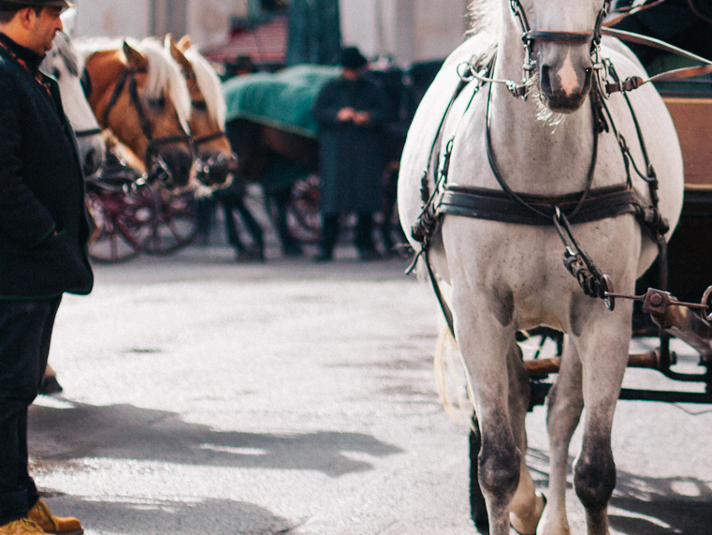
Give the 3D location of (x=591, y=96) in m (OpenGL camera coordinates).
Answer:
(0.72, 0.52, -5.32)

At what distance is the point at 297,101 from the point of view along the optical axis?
68.2ft

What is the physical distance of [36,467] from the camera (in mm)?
8360

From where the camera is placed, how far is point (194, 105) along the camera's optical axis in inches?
566

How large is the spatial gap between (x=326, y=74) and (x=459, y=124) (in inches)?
635

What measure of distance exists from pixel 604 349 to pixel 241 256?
1523cm

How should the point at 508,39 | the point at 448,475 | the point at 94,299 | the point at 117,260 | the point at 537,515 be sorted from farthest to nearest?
1. the point at 117,260
2. the point at 94,299
3. the point at 448,475
4. the point at 537,515
5. the point at 508,39

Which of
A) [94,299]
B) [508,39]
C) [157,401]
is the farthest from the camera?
[94,299]

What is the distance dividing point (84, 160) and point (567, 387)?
5235 millimetres

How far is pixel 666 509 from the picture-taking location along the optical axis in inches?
289

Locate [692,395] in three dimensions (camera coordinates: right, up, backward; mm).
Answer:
(1329, -509, -6891)

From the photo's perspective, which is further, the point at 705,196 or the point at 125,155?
the point at 125,155

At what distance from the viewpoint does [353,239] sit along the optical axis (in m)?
23.4

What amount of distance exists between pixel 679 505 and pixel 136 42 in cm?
665

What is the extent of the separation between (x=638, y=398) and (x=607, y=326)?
131 cm

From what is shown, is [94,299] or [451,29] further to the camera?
[451,29]

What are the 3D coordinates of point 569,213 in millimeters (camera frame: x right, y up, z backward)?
(647, 164, -5315)

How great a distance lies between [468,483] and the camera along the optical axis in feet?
24.5

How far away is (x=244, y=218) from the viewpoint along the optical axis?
2069 cm

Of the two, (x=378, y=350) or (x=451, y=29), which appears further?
(x=451, y=29)

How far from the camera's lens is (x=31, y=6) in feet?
21.6

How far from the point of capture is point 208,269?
1920 cm

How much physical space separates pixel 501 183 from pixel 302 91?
15730mm
